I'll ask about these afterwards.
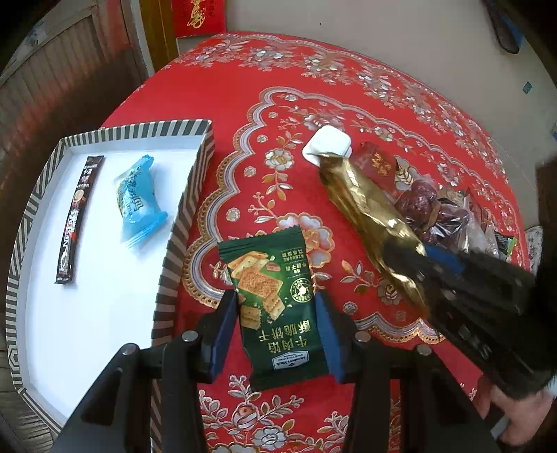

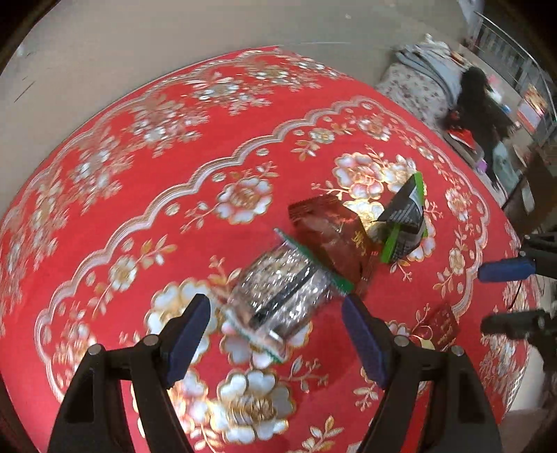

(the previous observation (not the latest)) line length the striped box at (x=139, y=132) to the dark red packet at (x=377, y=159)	22.8 centimetres.
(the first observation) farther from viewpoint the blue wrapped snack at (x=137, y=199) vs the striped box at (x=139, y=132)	The striped box.
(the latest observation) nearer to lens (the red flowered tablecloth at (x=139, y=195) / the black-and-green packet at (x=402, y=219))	The black-and-green packet.
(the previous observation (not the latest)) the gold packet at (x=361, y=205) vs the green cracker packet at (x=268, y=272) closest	The green cracker packet.
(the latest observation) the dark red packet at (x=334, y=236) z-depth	13.0 centimetres.
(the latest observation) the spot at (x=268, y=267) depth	12.8 centimetres.
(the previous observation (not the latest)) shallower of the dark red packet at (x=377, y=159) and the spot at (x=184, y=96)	The dark red packet at (x=377, y=159).
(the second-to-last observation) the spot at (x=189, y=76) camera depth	24.1 centimetres.
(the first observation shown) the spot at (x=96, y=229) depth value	15.0 centimetres.
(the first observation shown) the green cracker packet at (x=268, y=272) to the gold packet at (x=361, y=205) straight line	8.3 centimetres.
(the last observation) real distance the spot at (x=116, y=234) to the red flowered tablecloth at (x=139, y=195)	4.3 centimetres.
